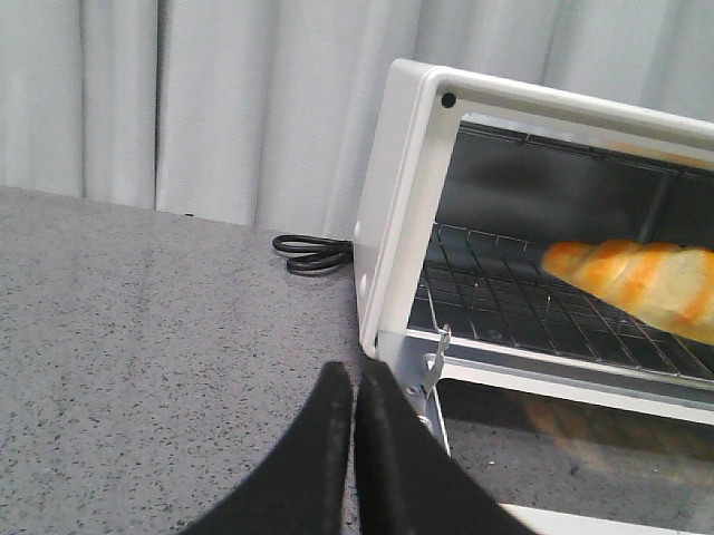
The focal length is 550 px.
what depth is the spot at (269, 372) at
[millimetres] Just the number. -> 362
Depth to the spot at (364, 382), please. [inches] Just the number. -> 3.9
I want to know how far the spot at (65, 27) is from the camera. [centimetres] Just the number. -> 54.5
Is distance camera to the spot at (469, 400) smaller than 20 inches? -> yes
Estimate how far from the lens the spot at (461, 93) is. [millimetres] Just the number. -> 295
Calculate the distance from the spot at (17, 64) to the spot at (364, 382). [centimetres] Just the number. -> 60.1
